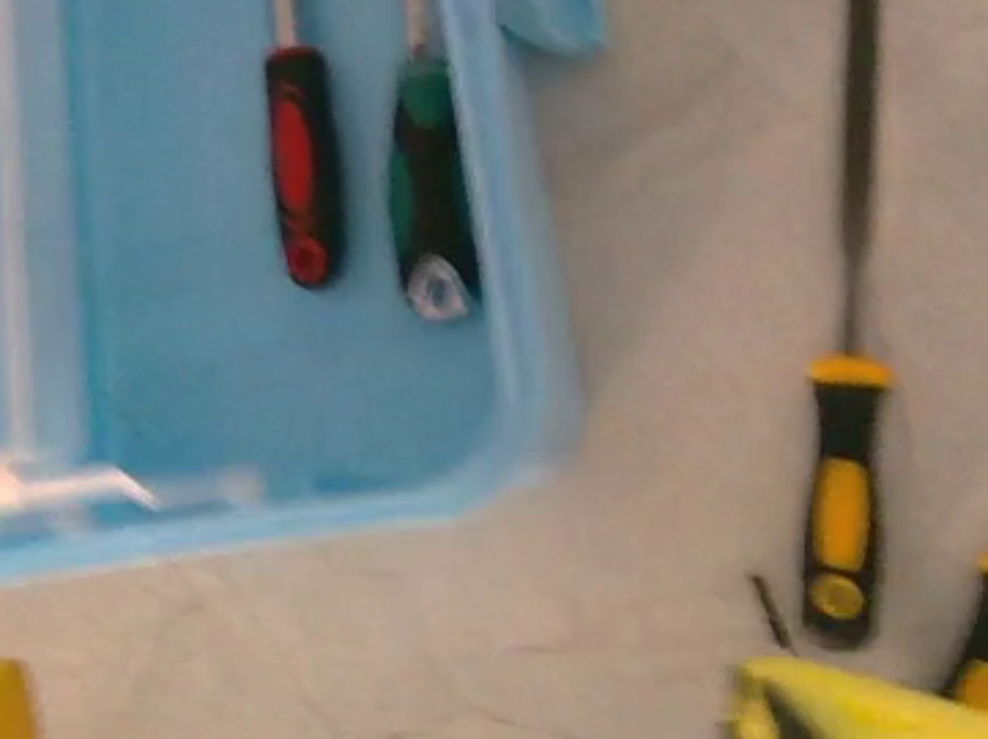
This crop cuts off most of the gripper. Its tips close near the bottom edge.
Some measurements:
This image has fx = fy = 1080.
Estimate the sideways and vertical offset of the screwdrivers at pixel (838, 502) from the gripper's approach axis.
Right 97 mm, down 62 mm

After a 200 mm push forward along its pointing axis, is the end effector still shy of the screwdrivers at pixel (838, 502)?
Nope

